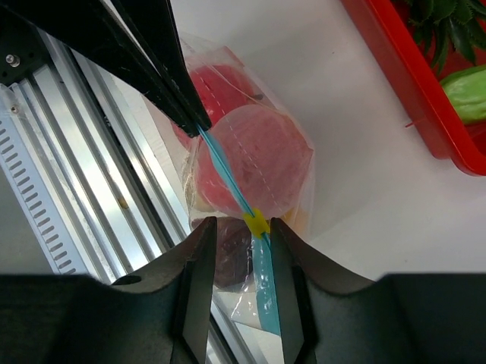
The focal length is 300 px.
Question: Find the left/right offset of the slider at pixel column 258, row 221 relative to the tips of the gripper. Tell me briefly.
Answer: Roughly 8 mm right.

